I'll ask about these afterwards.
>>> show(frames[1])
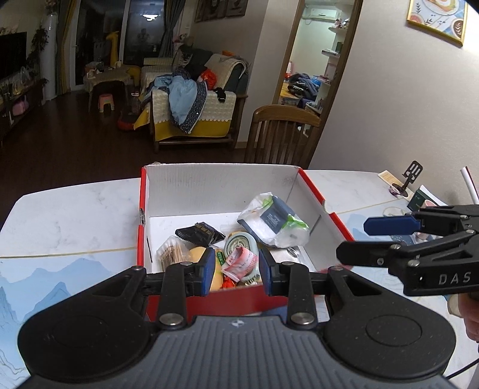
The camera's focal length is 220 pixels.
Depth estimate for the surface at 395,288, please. Roughly 35 cm.
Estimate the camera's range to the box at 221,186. Roughly 38 cm.
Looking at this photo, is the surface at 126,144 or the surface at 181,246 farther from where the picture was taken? The surface at 126,144.
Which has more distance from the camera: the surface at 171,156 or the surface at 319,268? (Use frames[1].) The surface at 171,156.
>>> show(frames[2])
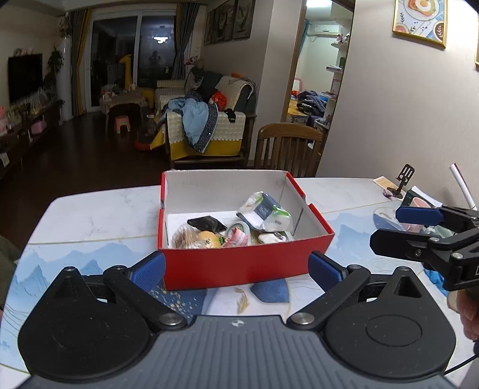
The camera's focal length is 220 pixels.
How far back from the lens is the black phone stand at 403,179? Roughly 72 cm.
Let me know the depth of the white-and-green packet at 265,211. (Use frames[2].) Roughly 42 cm.
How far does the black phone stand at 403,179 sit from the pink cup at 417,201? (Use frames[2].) Roughly 24 cm.
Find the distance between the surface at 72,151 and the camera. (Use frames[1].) Roughly 168 cm.
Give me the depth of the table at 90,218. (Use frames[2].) Roughly 44 cm.
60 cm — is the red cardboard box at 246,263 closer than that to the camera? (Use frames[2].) Yes.
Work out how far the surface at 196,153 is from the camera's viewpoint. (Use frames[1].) Roughly 196 cm.
